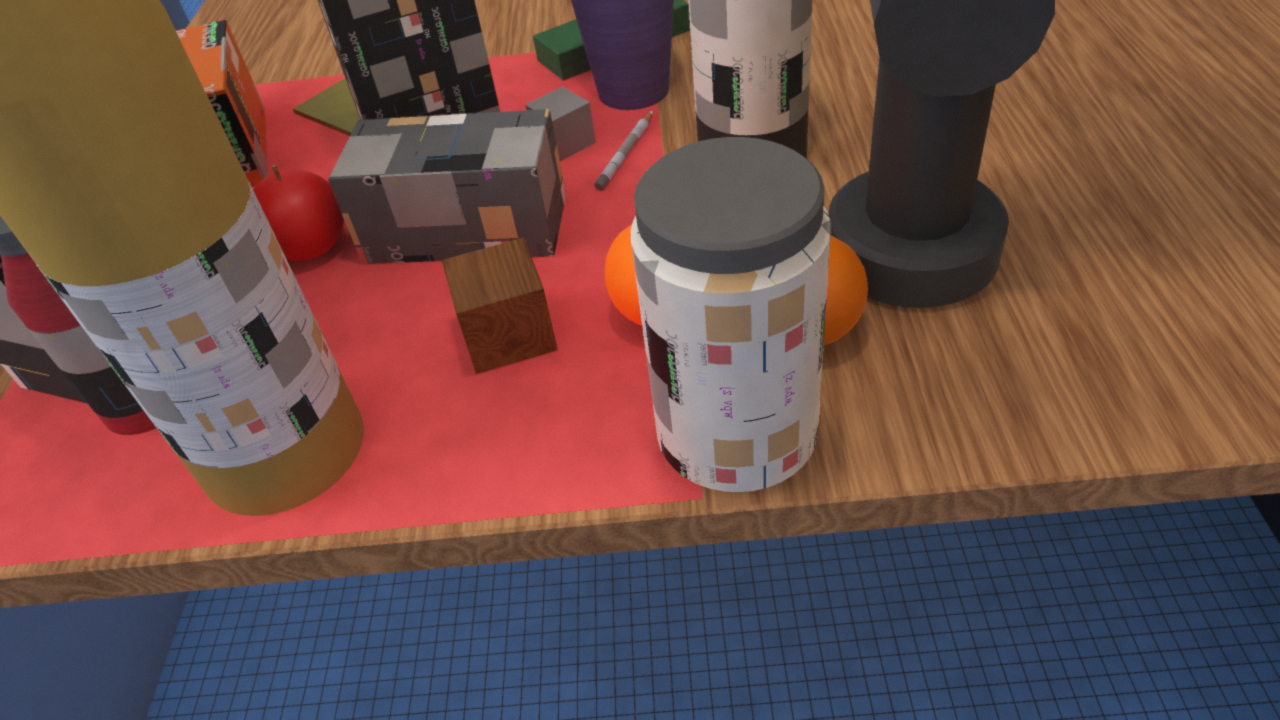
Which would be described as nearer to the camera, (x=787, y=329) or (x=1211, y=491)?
(x=787, y=329)

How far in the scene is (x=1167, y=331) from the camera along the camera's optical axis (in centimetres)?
49.1

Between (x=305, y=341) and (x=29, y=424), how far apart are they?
0.728 ft

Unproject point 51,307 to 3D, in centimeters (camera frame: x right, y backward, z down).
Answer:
(-28.8, -44.7, -2.6)

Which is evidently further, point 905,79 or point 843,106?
point 843,106

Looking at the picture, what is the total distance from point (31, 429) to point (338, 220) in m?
0.213

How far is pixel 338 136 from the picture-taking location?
2.363 ft

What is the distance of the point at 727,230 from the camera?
1.123 feet

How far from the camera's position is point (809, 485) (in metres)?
0.444

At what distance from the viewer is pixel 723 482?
434 millimetres

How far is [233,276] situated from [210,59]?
0.364 metres

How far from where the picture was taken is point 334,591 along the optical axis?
1.179 metres

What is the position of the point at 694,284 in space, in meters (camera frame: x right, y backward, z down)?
(0.021, -0.351, -0.029)

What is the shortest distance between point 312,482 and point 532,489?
11.2cm

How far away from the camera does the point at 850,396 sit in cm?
48.1

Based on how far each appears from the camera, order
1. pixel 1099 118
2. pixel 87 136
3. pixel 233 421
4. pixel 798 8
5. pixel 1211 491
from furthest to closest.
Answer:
1. pixel 1099 118
2. pixel 798 8
3. pixel 1211 491
4. pixel 233 421
5. pixel 87 136

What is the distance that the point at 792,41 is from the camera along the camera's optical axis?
1.816 ft

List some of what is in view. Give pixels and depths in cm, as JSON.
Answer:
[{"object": "box", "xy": [450, 185], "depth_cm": 55.2}, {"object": "block", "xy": [500, 305], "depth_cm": 49.1}]
